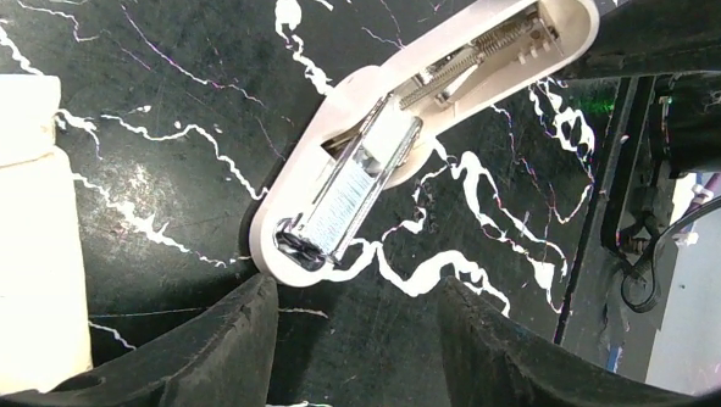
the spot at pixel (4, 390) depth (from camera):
0.097 m
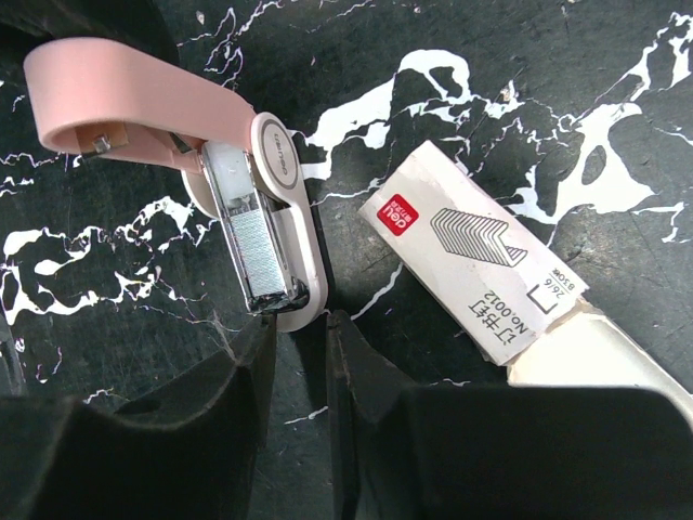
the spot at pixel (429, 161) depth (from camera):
0.117 m
